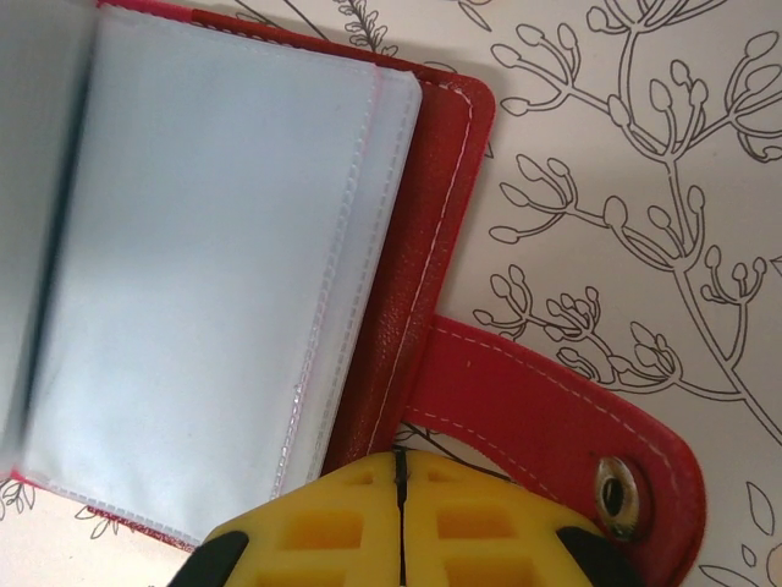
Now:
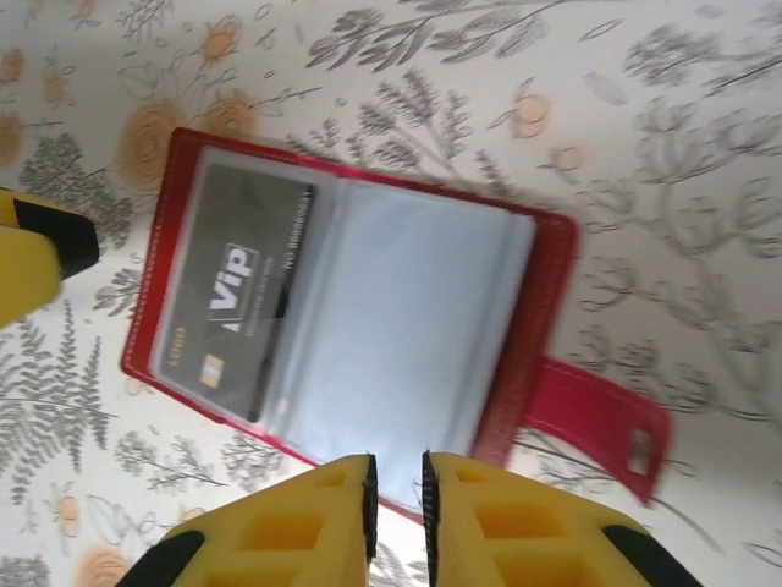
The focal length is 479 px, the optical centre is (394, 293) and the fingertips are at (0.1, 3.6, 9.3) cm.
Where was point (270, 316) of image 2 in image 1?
out of view
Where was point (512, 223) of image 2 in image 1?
[382, 87]
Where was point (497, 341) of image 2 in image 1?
[362, 294]
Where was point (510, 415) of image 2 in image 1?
[384, 404]
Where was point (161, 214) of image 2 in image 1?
out of view
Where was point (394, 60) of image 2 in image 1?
out of view
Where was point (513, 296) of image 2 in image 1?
[387, 217]
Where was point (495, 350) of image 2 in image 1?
[355, 306]
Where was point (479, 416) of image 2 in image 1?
[335, 415]
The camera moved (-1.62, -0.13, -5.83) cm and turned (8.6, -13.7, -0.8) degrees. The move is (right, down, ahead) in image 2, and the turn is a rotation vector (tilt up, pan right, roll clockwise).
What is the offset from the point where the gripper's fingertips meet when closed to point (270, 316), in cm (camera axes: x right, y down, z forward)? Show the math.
In image 1: out of view, so can't triangulate
Depth ~ 16.7 cm
Right of the camera = (x - centre x) * depth / focal length = (270 - 394) * 16.7 / 479 = -4.3 cm
Down from the camera = (y - centre y) * depth / focal length = (316 - 293) * 16.7 / 479 = 0.8 cm
From the fingertips = (right, down, depth) - fingertips = (-4.3, 0.8, 16.7) - (0.1, 3.6, 9.3) = (-4.4, -2.8, 7.4) cm
Between the fingers? no
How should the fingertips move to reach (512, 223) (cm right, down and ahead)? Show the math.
In image 1: (382, 87)
Lens distortion: small
Corrected for the turn = (382, 87) rotated by (-8.6, 13.7, 0.8) degrees = (498, 165)
Parallax in y = 165 - 223 = -58 px
Pixels from centre = 165 - 293 = -128 px
Depth = (focal length * move down - pixels from centre * move ahead) / parallax = (479 * (-0.13) - (-128) * (-5.83)) / (-58) = (-62.27 - 746.24) / (-58) = -808.51 / (-58) = 13.9 cm
Right of the camera = (x - centre x) * depth / focal length = (512 - 394) * 13.9 / 479 = 3.4 cm
Down from the camera = (y - centre y) * depth / focal length = (223 - 293) * 13.9 / 479 = -2.0 cm
From the fingertips = (right, down, depth) - fingertips = (3.4, -2.0, 13.9) - (0.1, 3.6, 9.3) = (3.3, -5.6, 4.6) cm
Between the fingers? no
